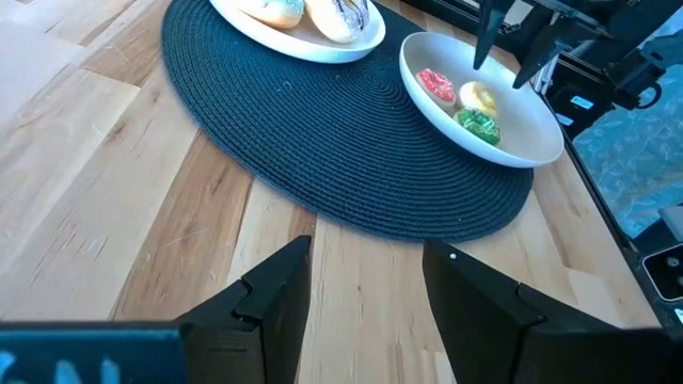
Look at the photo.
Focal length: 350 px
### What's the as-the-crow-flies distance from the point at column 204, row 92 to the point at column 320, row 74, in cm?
about 11.4 cm

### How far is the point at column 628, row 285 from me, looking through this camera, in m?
about 0.316 m

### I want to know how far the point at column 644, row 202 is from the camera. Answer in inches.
about 76.4 in

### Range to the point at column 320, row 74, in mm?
about 323 mm

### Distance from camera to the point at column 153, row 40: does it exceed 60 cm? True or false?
false

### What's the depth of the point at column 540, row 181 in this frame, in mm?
about 367 mm

